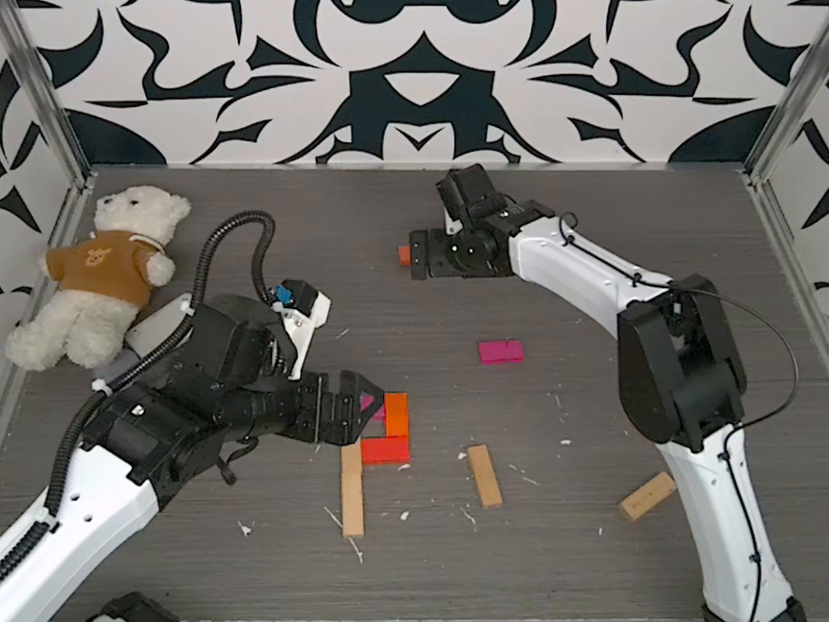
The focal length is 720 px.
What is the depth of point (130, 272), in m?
0.984
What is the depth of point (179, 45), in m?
1.087
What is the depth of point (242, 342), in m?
0.578
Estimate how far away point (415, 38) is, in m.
1.089
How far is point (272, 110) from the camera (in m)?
1.181
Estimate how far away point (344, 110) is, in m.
1.184
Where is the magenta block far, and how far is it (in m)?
(490, 351), 1.000 m
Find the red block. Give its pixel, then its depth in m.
(392, 449), 0.913 m
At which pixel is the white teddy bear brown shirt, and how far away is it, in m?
(103, 279), 0.996 m
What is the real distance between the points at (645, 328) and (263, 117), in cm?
78.4
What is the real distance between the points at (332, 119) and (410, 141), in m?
0.139
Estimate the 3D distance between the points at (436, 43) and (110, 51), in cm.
49.8
